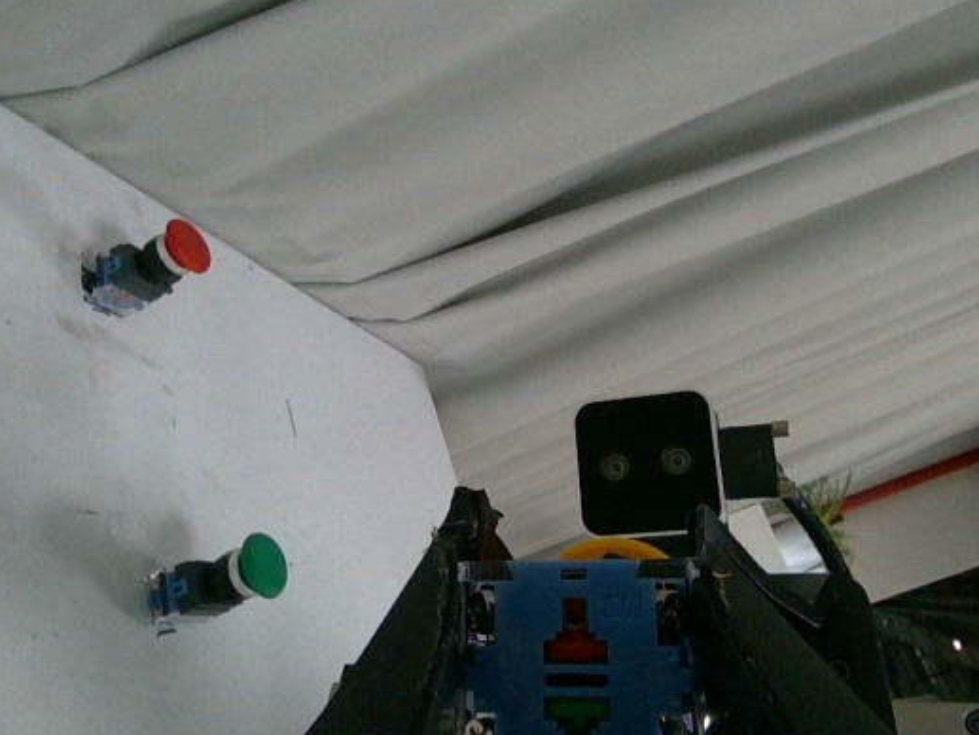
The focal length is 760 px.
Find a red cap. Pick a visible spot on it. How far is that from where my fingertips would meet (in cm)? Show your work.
Where the fingertips would meet: at (564, 543), depth ≈ 10.2 cm
Red cap: at (184, 241), depth ≈ 48.0 cm
Ahead = object depth - fingertip depth = 48.0 - 10.2 = 37.8 cm
Right of the fingertips ≈ -20.9 cm
Down from the fingertips ≈ -11.3 cm
Straight-line distance = √(ahead² + right² + down²) = √(37.8² + (-20.9)² + (-11.3)²) = 44.6 cm
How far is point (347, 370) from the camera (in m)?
0.845
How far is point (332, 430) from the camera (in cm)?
74.5
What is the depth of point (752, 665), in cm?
7.6
